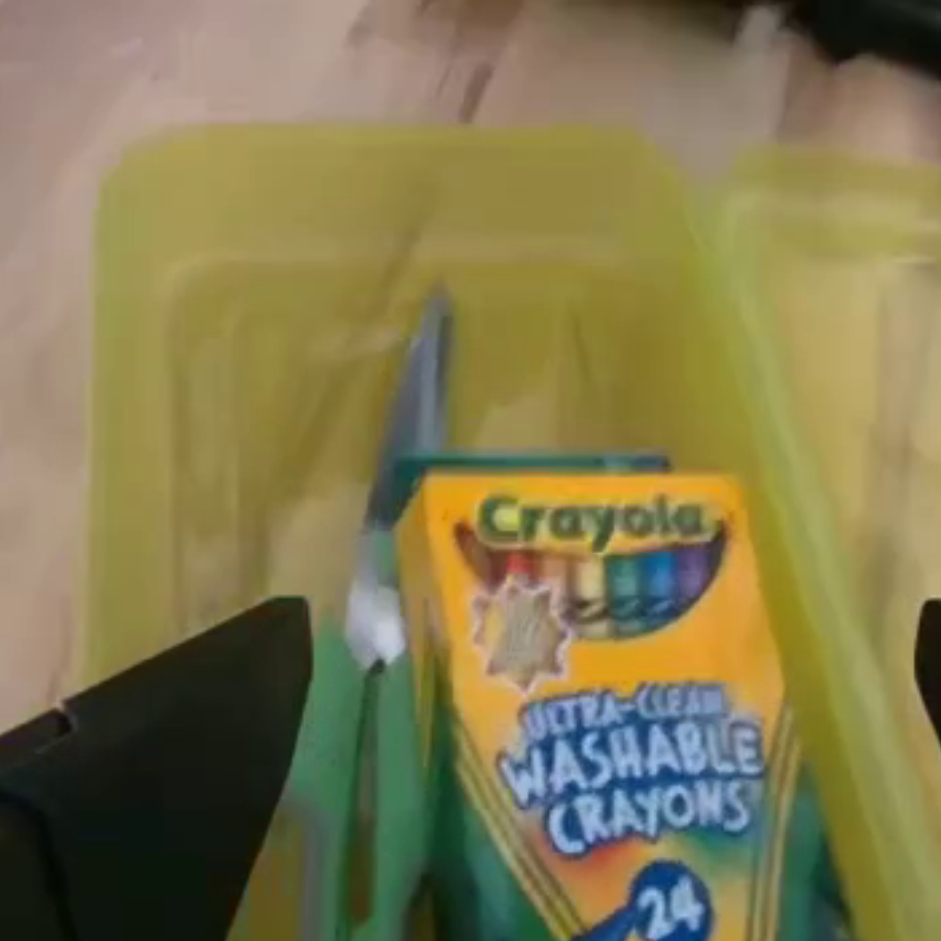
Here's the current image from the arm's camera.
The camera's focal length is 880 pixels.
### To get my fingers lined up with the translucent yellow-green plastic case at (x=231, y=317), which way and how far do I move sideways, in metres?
0.088 m to the left.

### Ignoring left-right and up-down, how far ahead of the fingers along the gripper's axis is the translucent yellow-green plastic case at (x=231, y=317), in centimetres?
The translucent yellow-green plastic case at (x=231, y=317) is 12.4 cm ahead.

